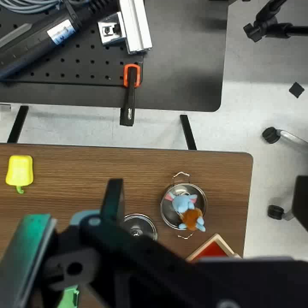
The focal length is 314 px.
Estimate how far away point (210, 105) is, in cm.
65.1
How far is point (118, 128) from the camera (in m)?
1.419
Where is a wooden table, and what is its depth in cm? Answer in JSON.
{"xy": [67, 184], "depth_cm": 64.1}
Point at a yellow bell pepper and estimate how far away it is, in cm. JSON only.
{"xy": [20, 171], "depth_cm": 60.5}
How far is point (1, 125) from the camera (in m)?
1.372
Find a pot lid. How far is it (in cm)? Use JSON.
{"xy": [142, 223], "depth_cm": 67.2}
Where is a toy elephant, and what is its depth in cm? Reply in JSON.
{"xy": [188, 211], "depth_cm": 66.1}
